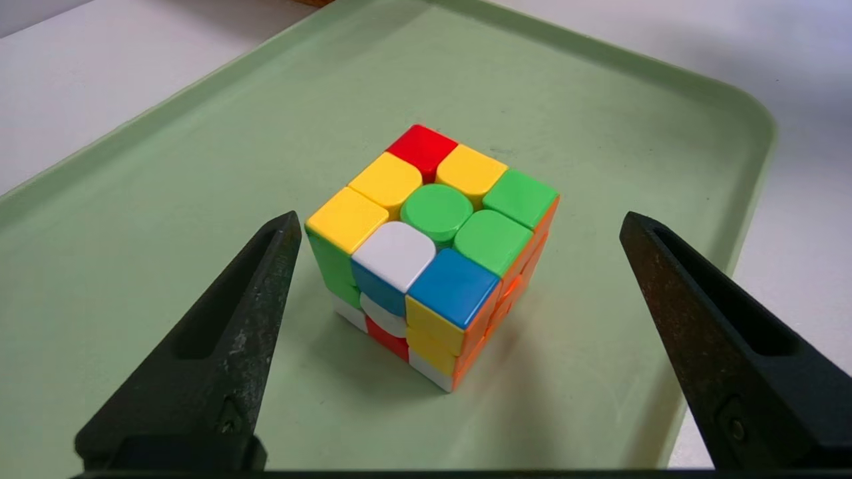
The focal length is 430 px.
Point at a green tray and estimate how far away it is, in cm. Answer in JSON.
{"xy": [134, 200], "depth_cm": 19.6}
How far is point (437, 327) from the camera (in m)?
0.112
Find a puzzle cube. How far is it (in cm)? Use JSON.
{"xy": [432, 255], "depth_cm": 11.5}
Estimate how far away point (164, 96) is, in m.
0.248
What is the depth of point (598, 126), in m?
0.230
